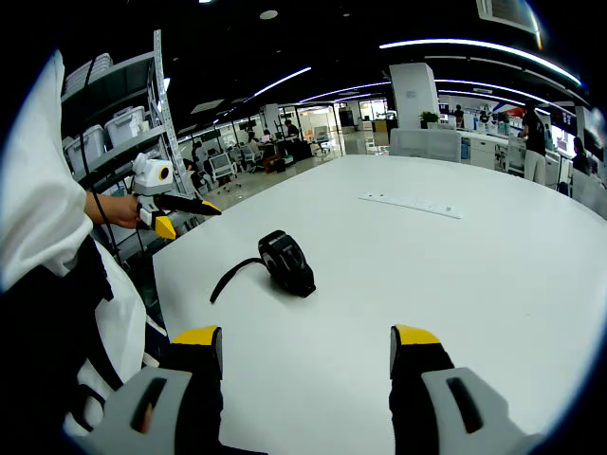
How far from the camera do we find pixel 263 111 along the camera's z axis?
5247 mm

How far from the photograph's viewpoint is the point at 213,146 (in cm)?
514.8

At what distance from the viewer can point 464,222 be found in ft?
1.16

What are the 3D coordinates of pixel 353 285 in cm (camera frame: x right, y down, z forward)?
(6.9, 7.9, 29.2)

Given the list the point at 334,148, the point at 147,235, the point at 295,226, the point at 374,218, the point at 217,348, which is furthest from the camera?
the point at 334,148

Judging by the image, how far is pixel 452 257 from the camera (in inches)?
11.10

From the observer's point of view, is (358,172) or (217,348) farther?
(358,172)

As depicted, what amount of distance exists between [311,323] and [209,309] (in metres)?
0.18

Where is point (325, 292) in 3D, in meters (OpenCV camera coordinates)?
(0.027, 0.089, 0.292)

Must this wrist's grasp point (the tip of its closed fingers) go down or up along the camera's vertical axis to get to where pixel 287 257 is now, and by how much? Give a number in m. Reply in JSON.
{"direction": "up", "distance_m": 0.028}

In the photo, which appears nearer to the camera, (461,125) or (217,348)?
(217,348)

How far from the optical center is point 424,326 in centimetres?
20.0

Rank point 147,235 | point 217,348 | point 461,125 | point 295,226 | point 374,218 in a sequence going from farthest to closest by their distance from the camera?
point 461,125 → point 147,235 → point 295,226 → point 374,218 → point 217,348

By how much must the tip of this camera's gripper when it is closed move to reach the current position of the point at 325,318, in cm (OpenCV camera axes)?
(2.0, 5.3, 12.5)

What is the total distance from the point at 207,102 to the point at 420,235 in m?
5.74

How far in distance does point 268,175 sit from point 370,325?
449.4 centimetres

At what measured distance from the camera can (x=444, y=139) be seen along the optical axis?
0.78 meters

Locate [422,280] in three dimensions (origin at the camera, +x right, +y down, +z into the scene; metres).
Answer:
(0.174, 0.071, 0.263)

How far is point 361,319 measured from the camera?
23.7 centimetres

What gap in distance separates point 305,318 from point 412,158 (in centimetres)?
95.6

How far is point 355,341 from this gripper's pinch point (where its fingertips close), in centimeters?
12.2

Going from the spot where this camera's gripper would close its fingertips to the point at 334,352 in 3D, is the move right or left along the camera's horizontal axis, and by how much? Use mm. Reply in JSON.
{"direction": "right", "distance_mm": 27}

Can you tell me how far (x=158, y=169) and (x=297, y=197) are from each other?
45.4 cm

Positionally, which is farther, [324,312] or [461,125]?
[461,125]

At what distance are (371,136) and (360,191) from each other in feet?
17.69

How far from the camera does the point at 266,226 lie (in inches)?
20.77

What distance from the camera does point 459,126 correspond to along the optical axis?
3.29 meters
